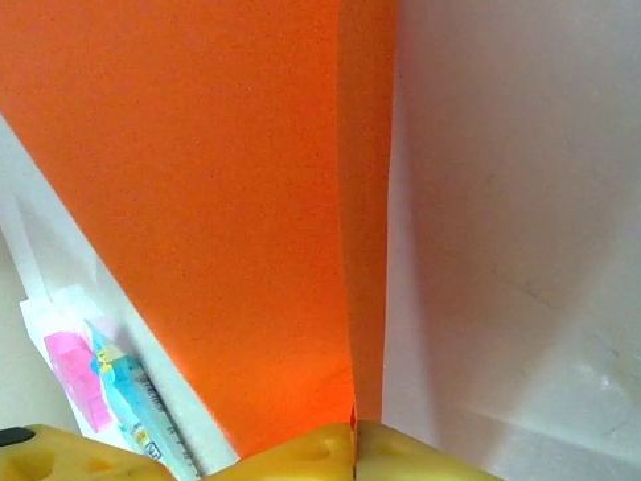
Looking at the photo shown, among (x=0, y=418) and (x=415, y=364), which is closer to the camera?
(x=415, y=364)

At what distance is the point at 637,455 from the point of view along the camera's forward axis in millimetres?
87

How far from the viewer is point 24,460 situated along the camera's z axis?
11.7 cm

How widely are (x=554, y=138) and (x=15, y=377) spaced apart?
64.1 centimetres

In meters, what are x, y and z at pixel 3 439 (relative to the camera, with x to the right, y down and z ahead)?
(-0.074, 0.047, 0.122)

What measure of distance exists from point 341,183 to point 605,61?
0.055m

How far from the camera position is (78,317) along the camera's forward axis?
15.65 inches

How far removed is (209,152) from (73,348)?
1.007ft

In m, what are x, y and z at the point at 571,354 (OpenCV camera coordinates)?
(0.046, 0.021, 0.092)

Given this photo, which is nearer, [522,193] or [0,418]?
[522,193]

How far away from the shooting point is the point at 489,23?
0.086 metres

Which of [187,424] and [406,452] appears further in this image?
[187,424]

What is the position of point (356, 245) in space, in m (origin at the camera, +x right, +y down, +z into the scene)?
(0.008, 0.001, 0.110)

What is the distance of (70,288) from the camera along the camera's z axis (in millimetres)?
384

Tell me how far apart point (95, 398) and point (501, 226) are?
336 millimetres

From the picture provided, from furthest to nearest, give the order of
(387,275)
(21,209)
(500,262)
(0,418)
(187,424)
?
(0,418) → (21,209) → (187,424) → (387,275) → (500,262)

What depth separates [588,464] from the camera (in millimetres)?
95

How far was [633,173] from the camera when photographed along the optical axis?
0.075 metres

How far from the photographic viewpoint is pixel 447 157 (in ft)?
0.329

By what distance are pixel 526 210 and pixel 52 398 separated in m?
0.641

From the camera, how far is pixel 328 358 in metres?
0.141

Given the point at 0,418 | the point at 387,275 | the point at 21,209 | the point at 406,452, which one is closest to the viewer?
the point at 406,452
